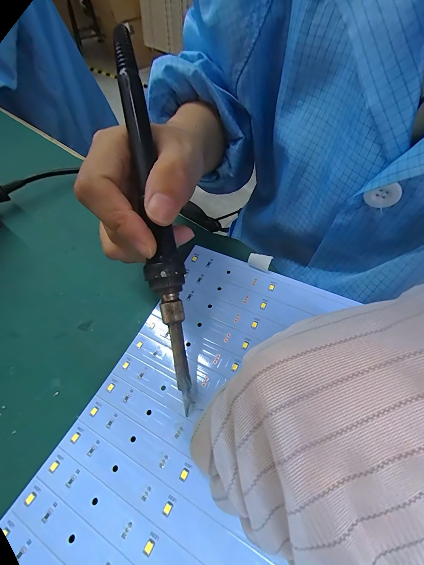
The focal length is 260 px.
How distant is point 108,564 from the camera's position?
116mm

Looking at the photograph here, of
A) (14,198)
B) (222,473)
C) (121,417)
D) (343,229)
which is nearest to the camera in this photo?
(222,473)

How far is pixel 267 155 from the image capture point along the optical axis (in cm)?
27.5

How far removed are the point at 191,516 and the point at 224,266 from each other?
0.146 m

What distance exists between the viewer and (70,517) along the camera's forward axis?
4.99 inches

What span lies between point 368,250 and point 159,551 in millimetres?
226

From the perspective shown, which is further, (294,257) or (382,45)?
(294,257)

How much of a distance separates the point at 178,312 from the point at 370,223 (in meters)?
0.149

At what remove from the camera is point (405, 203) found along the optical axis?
0.161 metres

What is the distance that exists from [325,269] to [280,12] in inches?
8.15

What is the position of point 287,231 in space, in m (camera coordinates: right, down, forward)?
(0.075, -0.050, 0.255)

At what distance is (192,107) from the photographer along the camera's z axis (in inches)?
9.52

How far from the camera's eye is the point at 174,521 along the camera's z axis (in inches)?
4.88

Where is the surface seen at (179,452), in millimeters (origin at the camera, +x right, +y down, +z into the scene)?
(-18, 92, 140)

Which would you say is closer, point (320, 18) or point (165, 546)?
point (165, 546)

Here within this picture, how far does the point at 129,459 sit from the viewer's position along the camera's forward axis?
0.140 metres

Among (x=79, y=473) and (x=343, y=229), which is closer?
(x=79, y=473)

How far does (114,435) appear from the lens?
147 millimetres

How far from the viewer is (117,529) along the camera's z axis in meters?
0.123

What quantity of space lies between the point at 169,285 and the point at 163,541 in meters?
0.120

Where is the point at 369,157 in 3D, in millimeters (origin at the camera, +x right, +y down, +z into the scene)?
(97, -77, 160)

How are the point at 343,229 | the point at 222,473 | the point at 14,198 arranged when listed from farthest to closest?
the point at 14,198, the point at 343,229, the point at 222,473

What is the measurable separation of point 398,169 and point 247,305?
116 millimetres
